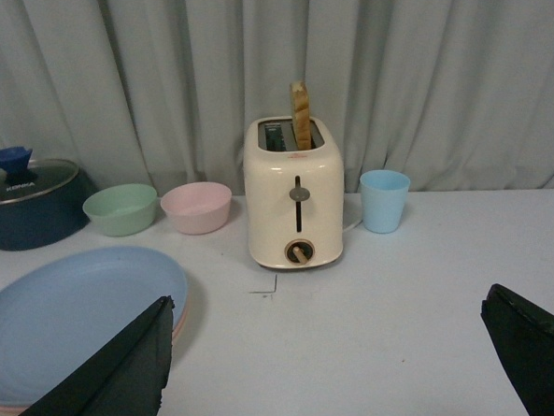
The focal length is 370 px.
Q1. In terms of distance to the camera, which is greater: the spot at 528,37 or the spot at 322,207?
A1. the spot at 528,37

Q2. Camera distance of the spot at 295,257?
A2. 48.0 cm

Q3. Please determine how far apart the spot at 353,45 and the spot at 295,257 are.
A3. 32.1 cm

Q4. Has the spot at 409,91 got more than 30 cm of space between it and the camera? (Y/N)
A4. Y

